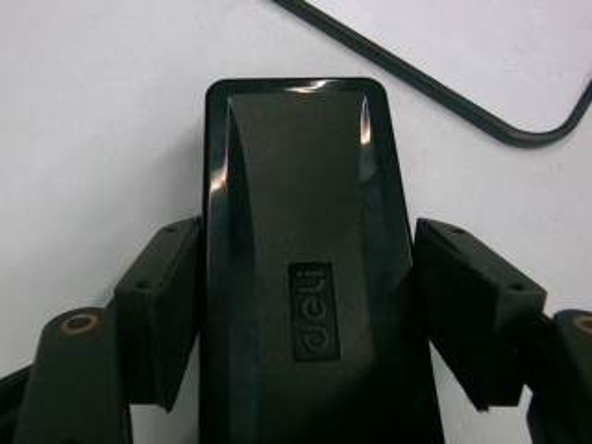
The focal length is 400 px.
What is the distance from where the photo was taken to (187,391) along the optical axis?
0.101 m

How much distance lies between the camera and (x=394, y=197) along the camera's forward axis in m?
0.090

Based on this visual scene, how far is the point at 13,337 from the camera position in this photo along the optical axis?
11.0cm

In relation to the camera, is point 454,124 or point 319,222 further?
point 454,124

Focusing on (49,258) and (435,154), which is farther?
(435,154)

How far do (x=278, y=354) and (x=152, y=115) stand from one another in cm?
9.8

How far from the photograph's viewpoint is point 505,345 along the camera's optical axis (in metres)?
0.067

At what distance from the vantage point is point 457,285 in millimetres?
75

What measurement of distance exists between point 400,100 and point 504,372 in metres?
0.102

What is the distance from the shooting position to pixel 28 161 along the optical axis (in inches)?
5.00

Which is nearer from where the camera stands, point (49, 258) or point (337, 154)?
point (337, 154)

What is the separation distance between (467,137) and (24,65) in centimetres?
15.9

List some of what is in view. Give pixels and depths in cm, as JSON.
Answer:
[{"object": "glossy black plastic eraser", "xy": [302, 213], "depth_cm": 8.6}]

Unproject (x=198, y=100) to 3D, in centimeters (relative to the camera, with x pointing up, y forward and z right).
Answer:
(4.2, 13.9, -3.4)

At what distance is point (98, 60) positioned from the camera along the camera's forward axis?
142 mm

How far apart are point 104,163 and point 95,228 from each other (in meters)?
0.022

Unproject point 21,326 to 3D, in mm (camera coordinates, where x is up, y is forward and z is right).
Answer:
(-30, 111, -79)

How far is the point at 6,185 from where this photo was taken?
12.4 cm
